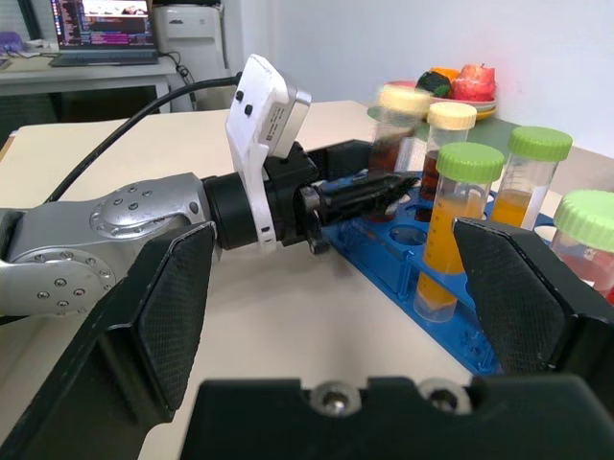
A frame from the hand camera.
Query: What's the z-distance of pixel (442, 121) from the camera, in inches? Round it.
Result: 11 in.
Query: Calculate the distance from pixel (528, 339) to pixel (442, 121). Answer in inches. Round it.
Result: 9 in.
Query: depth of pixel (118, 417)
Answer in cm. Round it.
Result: 6 cm.
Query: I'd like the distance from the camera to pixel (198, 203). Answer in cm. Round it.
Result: 21 cm.
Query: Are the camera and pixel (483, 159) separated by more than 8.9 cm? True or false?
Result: True.
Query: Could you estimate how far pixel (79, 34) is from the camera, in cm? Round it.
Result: 138 cm.
